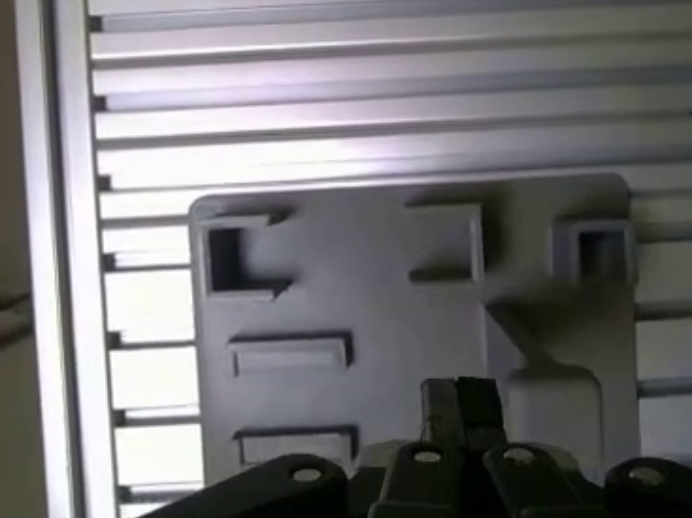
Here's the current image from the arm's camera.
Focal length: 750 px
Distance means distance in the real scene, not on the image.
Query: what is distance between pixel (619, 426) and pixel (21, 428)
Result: 1.062 meters.
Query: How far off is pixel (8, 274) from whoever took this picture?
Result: 1.208 meters.
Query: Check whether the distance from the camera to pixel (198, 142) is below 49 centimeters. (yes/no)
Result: Yes.
